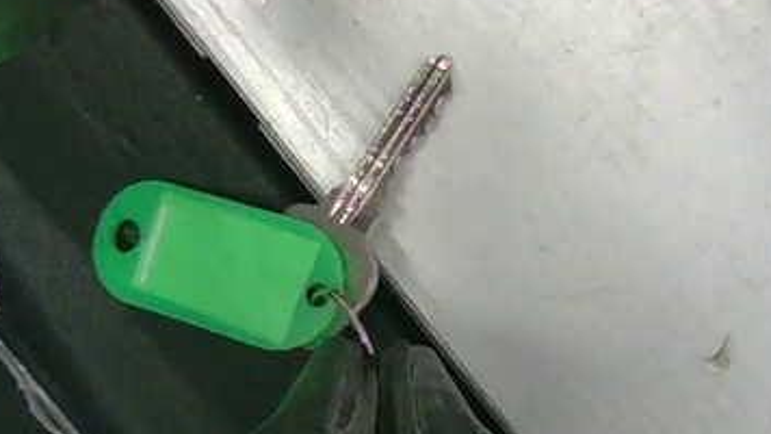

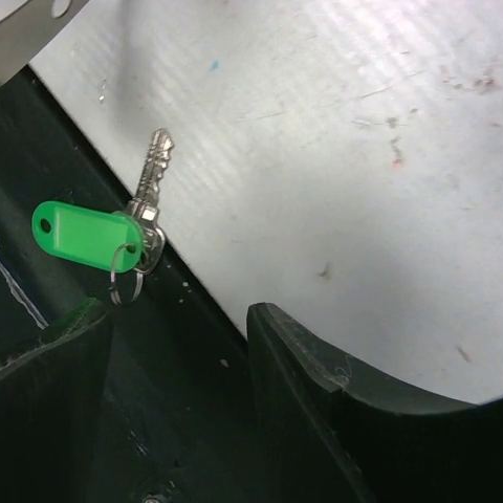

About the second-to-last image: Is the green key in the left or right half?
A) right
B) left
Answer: B) left
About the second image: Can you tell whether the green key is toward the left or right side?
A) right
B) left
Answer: B) left
